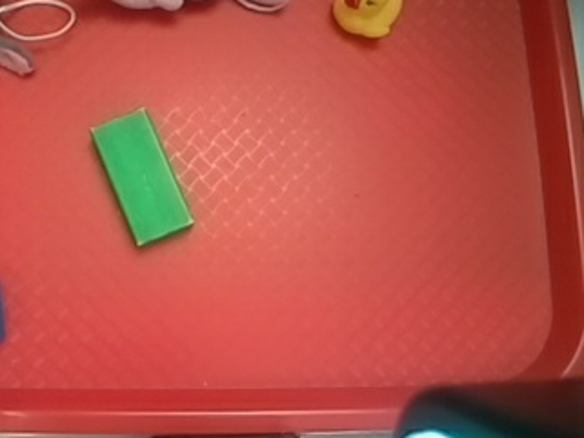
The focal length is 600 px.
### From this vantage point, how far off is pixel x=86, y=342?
27.0 cm.

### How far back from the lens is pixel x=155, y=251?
28.1 cm.

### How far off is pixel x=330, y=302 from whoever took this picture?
29.5 cm.

